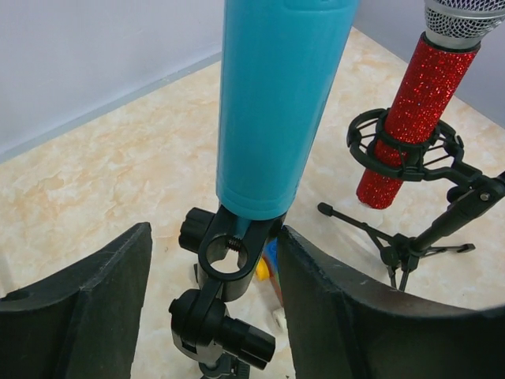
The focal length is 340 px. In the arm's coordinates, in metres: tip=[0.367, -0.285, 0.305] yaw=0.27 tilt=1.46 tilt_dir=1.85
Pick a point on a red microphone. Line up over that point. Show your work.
Red microphone: pixel (461, 20)
Going straight down, the gripper lands at: (215, 345)
Offset right in the picture ≈ 0.159 m
Offset up in the picture ≈ 0.142 m
Picture right, in the arm's axes = (cos(yaw), sin(yaw)) = (cos(0.27), sin(0.27)) = (0.964, 0.267)
Picture up, in the arm's axes = (-sin(yaw), cos(yaw)) = (-0.267, 0.964)
Move = offset right × picture right + offset up × picture up = 0.159 × (0.964, 0.267) + 0.142 × (-0.267, 0.964) = (0.115, 0.179) m
New position = tip + move = (0.367, -0.285) + (0.115, 0.179) = (0.482, -0.106) m
Length of the move = √(0.115² + 0.179²) = 0.213 m
Lined up already (within 0.02 m)? 0.213 ≥ 0.02, so no
